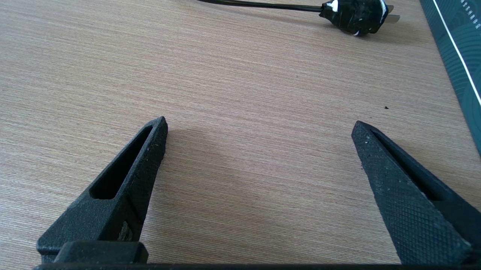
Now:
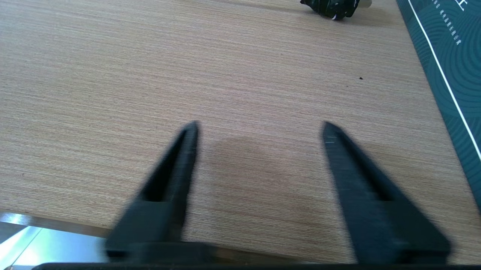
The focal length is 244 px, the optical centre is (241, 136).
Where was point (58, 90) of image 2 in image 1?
[44, 116]
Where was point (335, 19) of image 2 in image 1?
[357, 35]
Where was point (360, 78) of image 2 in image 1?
[386, 107]
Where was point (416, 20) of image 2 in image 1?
[450, 39]
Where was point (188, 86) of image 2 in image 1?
[191, 114]
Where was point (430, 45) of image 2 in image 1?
[466, 71]
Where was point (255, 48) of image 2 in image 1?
[267, 68]
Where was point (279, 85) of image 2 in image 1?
[293, 114]
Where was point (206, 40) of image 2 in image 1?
[213, 58]
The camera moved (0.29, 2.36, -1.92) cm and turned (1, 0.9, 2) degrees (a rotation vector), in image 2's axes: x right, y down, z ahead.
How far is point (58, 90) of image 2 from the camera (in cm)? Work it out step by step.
Match in image 1: (44, 116)
Lens distortion: small
With the camera's turn undone = (44, 116) rotated by (-1, -0.9, -2) degrees = (37, 127)
Disparity in y = 127 - 90 = 37 px
Pixels from centre = 127 - 136 = -9 px
Depth = (focal length × move down - pixels from centre × move ahead) / disparity = (244 × 2.36 - (-9) × (-1.92)) / 37 = (575.84 - 17.28) / 37 = 558.56 / 37 = 15.1 cm
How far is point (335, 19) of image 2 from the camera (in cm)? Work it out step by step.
Match in image 1: (357, 35)
Lens distortion: small
With the camera's turn undone = (357, 35) rotated by (-1, -0.9, -2) degrees = (348, 37)
Disparity in y = 37 - 19 = 18 px
Pixels from centre = 37 - 136 = -99 px
Depth = (focal length × move down - pixels from centre × move ahead) / disparity = (244 × 2.36 - (-99) × (-1.92)) / 18 = (575.84 - 190.08) / 18 = 385.76 / 18 = 21.4 cm
